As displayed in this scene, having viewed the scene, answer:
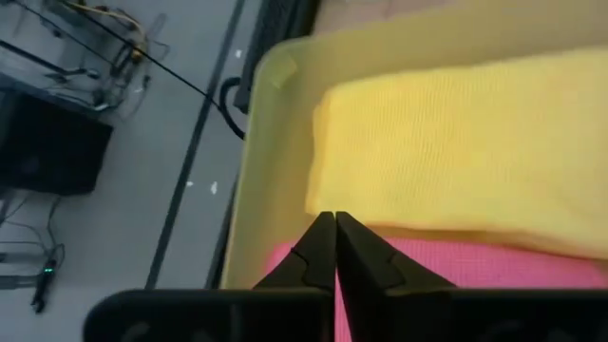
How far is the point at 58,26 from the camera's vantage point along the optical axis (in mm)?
2403

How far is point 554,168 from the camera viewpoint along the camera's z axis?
120 millimetres

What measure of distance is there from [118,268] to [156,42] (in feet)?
4.861

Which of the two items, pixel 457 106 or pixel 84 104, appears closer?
pixel 457 106

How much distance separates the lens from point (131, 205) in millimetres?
1740

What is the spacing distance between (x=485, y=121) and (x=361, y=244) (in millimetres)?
102

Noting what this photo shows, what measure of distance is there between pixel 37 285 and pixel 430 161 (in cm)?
264.1

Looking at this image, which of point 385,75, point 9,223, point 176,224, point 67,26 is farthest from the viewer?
point 67,26

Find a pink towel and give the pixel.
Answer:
[456,275]

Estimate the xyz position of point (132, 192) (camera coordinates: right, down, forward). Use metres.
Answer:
(-1.009, 0.108, 1.771)

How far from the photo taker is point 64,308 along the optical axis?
70.26 inches

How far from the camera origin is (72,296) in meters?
1.776

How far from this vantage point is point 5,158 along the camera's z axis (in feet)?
5.452

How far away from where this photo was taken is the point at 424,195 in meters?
0.144

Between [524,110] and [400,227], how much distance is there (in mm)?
75

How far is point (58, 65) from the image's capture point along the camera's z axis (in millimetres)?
2442

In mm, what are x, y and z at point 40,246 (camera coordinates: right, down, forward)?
(-1784, 487, 2038)

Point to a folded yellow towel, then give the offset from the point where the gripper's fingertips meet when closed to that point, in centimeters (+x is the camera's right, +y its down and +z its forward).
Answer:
(456, 142), offset (6.0, -3.4, 3.4)

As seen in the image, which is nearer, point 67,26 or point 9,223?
point 9,223
